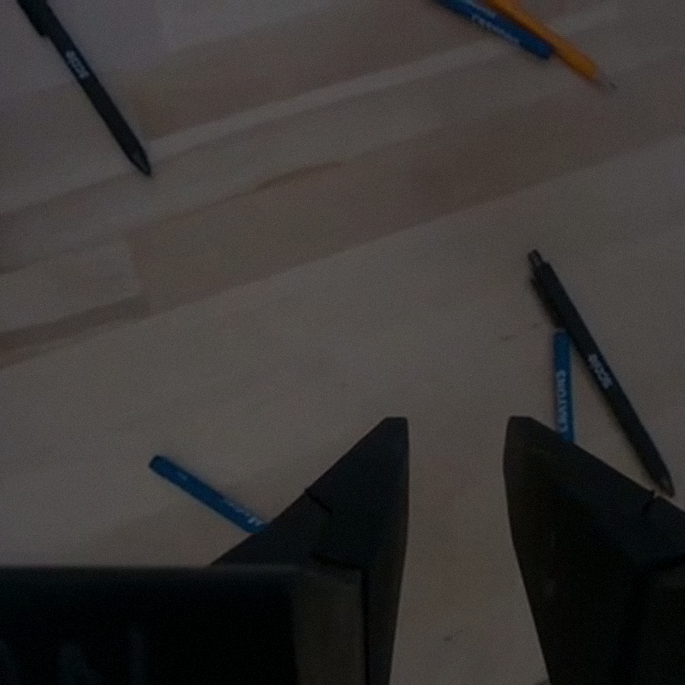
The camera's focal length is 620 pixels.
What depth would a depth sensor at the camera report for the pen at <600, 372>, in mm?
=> The range from the camera to the pen at <600, 372> is 322 millimetres.
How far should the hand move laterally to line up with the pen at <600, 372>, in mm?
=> The lateral move that lines the hand up with the pen at <600, 372> is 94 millimetres right.
